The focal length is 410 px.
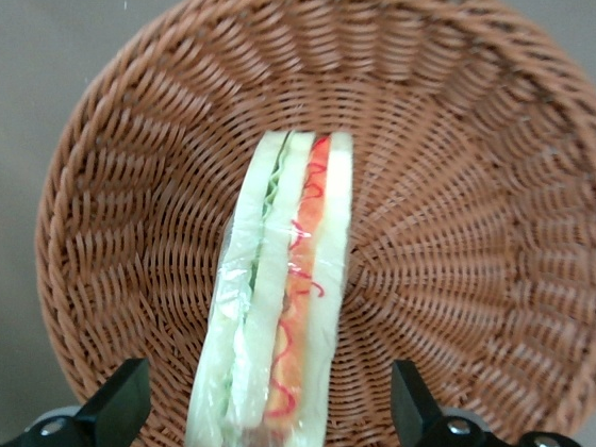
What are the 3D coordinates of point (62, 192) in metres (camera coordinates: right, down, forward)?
(-0.112, -0.015, 0.197)

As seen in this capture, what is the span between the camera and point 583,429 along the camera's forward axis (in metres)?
0.264

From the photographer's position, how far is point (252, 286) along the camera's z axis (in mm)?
162

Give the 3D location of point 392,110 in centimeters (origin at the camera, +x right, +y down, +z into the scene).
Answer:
(5.1, -6.2, 22.5)

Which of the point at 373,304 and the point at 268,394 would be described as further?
the point at 373,304

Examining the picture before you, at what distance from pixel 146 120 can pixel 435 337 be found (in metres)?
0.202

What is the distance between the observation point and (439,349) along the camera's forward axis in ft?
0.807

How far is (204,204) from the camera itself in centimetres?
24.1

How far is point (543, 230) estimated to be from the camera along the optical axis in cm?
21.9

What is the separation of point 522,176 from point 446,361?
0.383 ft

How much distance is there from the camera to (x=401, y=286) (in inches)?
9.34

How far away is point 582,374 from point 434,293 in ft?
0.263

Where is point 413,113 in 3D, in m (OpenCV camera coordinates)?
(0.063, -0.060, 0.226)

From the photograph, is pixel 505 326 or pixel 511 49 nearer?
pixel 511 49

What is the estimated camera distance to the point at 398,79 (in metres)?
0.221

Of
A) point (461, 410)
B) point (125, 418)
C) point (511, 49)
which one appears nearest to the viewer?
point (125, 418)

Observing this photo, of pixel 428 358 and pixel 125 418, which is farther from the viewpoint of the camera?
pixel 428 358

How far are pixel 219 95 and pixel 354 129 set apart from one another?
7.5 centimetres

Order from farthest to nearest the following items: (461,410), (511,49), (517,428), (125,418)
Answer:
(461,410) > (517,428) > (511,49) > (125,418)

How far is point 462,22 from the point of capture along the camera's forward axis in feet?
0.588

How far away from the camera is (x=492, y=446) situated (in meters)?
0.100

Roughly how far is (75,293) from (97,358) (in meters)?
0.038

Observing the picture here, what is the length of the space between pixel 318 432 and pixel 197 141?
0.542 ft
